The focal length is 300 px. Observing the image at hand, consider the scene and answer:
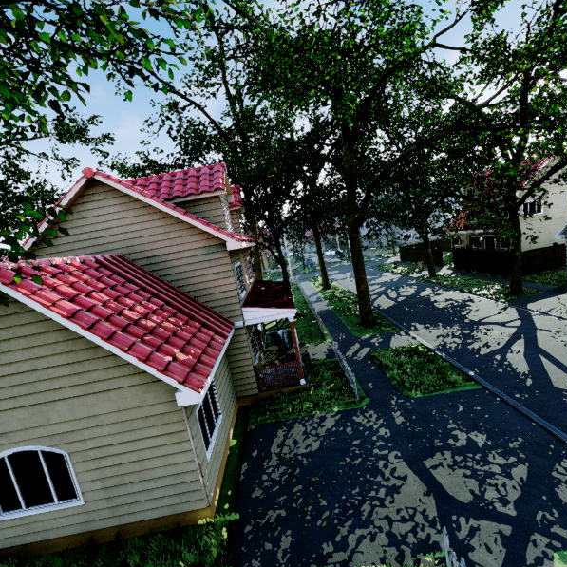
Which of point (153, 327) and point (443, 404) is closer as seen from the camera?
point (153, 327)

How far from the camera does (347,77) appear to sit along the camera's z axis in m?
11.7

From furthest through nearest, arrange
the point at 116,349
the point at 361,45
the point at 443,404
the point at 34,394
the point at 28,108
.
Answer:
the point at 361,45 → the point at 443,404 → the point at 34,394 → the point at 116,349 → the point at 28,108

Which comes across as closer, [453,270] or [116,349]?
[116,349]

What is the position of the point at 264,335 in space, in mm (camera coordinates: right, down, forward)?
(-1180, 3264, 18860)

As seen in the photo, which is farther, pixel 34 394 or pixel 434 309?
pixel 434 309

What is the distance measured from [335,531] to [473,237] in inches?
1480

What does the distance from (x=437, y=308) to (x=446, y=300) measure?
195 centimetres

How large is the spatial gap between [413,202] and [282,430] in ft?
55.6

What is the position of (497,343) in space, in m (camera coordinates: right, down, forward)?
(9.72, 2.73, 13.62)

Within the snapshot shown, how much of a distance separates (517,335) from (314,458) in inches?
462

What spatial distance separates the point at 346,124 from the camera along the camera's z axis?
17.0 meters

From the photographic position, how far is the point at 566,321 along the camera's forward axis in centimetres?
1456

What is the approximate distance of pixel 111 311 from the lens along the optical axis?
702 centimetres

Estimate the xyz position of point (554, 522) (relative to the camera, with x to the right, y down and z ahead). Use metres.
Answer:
(5.20, 4.61, 5.70)

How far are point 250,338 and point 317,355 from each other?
4789 mm

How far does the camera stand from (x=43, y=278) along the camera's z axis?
21.9 ft

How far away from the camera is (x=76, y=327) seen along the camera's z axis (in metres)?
6.10

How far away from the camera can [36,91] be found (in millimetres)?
3448

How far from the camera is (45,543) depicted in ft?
23.2

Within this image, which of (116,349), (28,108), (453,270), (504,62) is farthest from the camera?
(453,270)

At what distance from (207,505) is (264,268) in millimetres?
55243

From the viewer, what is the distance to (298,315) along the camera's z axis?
78.0 feet
